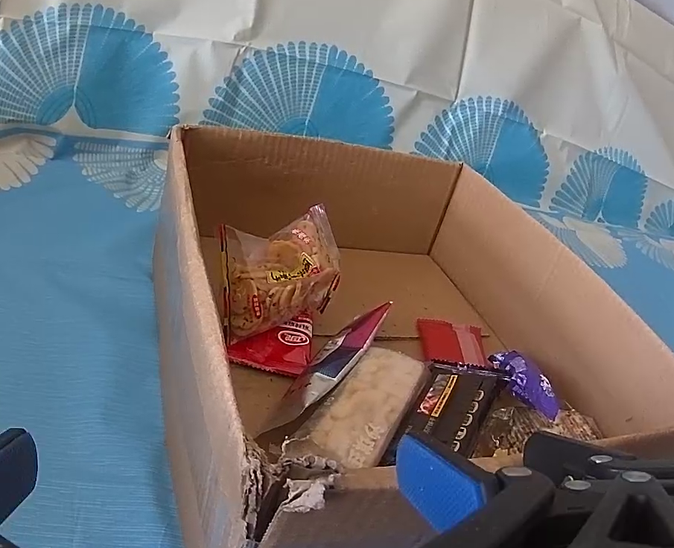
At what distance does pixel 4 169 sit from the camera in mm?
525

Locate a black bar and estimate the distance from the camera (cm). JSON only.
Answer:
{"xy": [457, 408], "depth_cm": 31.9}

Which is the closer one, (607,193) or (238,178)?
(238,178)

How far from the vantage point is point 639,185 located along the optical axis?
0.958m

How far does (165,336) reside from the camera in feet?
1.073

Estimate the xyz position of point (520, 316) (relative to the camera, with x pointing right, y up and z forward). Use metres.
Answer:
(0.152, -0.033, 0.439)

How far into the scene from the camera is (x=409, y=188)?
1.680 ft

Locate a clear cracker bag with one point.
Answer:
(278, 270)

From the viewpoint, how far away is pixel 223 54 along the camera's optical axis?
62.9 centimetres

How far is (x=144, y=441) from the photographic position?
30.3cm

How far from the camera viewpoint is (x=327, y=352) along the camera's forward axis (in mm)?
346

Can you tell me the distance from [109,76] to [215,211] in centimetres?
26.6

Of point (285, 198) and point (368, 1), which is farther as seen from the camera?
point (368, 1)

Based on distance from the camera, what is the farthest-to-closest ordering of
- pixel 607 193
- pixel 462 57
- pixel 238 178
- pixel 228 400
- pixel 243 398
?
pixel 607 193, pixel 462 57, pixel 238 178, pixel 243 398, pixel 228 400

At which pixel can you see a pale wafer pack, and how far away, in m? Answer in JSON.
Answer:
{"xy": [368, 412], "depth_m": 0.304}

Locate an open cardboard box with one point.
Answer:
[193, 341]

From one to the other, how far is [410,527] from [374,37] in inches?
25.77

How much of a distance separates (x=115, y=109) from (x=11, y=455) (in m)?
0.579

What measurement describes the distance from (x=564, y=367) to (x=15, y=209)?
1.658 ft

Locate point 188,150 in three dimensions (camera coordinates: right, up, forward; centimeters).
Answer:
(-11.7, 10.1, 42.8)

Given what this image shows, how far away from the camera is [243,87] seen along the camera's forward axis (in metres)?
0.651
